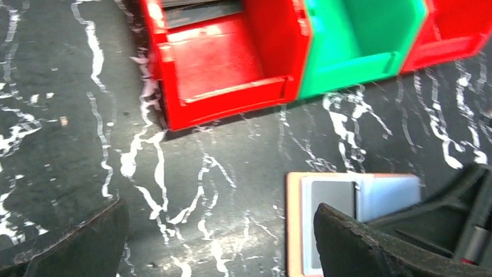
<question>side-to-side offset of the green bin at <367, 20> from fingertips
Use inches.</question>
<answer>Right by 5.8in</answer>
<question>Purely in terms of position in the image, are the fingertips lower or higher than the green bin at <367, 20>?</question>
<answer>Lower</answer>
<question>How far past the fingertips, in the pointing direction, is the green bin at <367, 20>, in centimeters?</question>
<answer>24.0cm</answer>
